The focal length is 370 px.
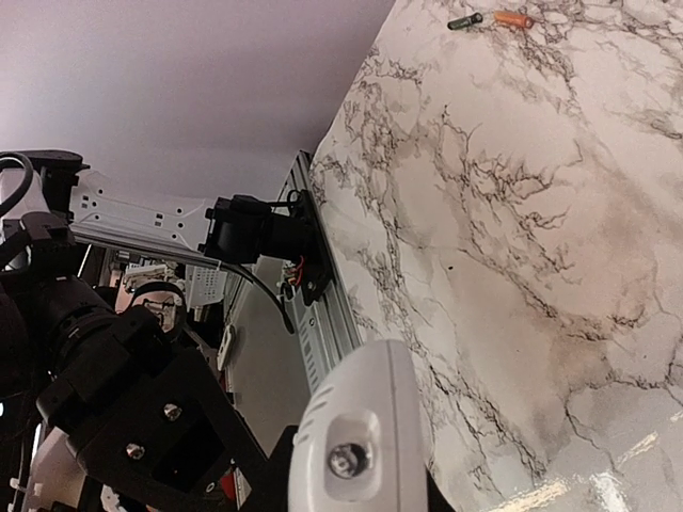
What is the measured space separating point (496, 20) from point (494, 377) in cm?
29.4

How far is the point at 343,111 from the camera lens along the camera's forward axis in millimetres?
530

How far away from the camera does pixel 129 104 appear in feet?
1.750

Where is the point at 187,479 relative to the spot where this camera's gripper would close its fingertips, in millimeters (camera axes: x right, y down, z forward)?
(-60, 38, 25)

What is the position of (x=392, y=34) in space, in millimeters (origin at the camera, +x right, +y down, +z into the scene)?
(80, -295, 432)

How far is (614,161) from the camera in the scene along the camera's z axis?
16.2cm

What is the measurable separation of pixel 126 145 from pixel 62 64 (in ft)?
0.653

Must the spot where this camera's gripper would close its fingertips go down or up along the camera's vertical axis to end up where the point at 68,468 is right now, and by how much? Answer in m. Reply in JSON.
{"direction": "down", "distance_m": 0.041}

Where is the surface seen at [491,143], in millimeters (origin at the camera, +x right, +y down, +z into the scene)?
(121, -84, 255)

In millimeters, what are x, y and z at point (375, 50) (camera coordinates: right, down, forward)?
(60, -289, 469)

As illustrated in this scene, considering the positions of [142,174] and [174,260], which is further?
[174,260]

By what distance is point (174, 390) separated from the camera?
121mm

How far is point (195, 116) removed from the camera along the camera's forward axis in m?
0.580

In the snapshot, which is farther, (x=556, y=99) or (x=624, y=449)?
(x=556, y=99)

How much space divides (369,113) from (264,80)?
226 millimetres

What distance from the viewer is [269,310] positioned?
645 mm

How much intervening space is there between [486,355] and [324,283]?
0.260 m

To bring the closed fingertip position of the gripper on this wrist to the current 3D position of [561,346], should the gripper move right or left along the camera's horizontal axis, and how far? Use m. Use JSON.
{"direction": "right", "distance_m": 0.128}

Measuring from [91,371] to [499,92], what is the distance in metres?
0.314

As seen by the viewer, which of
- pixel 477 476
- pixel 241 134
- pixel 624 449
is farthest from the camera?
pixel 241 134

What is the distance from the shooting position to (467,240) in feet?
0.861

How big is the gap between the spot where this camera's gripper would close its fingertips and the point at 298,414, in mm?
401

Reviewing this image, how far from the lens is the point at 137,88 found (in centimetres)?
51.8

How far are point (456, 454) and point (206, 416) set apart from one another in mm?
187

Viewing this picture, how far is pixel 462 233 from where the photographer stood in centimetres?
26.9

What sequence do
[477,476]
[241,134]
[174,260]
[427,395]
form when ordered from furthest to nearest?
[174,260], [241,134], [427,395], [477,476]

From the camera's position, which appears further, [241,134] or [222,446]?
[241,134]
